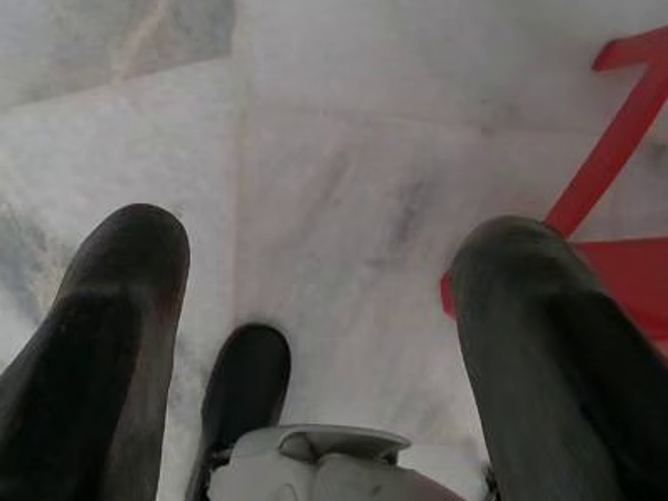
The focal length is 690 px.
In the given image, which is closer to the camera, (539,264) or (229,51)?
(539,264)

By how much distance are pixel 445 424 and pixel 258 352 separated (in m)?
0.199

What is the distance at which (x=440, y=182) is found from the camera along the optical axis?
68.6cm

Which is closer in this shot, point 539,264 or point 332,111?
point 539,264

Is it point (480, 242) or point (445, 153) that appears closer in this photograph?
point (480, 242)

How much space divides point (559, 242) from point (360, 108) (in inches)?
23.22

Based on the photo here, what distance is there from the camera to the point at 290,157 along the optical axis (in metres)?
0.657

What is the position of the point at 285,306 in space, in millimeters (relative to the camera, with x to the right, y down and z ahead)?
(-48, 53, 653)

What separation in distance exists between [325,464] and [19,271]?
1.451 feet

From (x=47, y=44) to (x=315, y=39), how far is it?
256 mm

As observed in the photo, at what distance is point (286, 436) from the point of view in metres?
0.340

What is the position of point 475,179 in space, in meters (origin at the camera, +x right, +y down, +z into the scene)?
(0.138, -0.072, 0.693)

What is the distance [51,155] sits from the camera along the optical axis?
2.021 feet

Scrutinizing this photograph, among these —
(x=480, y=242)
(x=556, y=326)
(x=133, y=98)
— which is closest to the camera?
(x=556, y=326)

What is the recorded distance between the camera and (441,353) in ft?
2.240

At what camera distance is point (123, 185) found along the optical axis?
628 millimetres

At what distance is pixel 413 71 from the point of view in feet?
2.241

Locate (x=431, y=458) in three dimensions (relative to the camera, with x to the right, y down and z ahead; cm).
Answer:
(9.2, 20.0, 67.9)

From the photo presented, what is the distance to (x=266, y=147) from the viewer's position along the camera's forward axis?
2.142 feet

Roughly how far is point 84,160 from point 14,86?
3.78 inches

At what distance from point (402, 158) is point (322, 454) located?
41.4cm

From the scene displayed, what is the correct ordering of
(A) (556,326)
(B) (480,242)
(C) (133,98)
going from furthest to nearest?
(C) (133,98)
(B) (480,242)
(A) (556,326)

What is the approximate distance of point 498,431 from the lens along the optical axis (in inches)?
3.48
